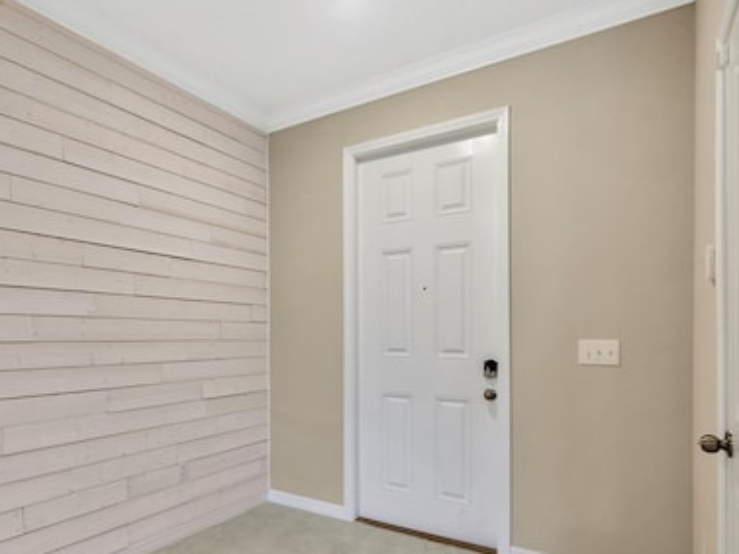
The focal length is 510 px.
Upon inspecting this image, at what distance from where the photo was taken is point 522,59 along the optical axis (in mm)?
2873

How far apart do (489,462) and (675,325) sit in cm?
108

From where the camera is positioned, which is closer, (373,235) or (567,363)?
(567,363)

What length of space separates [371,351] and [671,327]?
150 centimetres

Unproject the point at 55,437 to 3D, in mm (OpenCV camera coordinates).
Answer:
(-1430, 730, 2045)

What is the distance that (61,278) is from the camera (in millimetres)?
2147

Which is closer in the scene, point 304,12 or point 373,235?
point 304,12

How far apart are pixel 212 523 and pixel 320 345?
1.30m

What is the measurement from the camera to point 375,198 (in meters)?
3.26

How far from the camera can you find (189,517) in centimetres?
270

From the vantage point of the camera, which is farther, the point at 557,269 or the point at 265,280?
the point at 265,280

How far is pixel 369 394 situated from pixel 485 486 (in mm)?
835

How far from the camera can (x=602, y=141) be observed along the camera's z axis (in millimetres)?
2654

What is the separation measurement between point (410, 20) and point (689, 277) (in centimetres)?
172

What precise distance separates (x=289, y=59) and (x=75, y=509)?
262cm

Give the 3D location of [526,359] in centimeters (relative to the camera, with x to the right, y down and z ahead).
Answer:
(77, 43, 270)

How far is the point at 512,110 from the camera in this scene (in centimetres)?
286

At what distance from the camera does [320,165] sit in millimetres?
3406

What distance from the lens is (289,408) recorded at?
3.36 meters

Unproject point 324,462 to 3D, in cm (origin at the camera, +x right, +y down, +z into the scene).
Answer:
(-31, 122, 319)

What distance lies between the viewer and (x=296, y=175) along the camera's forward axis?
3488mm
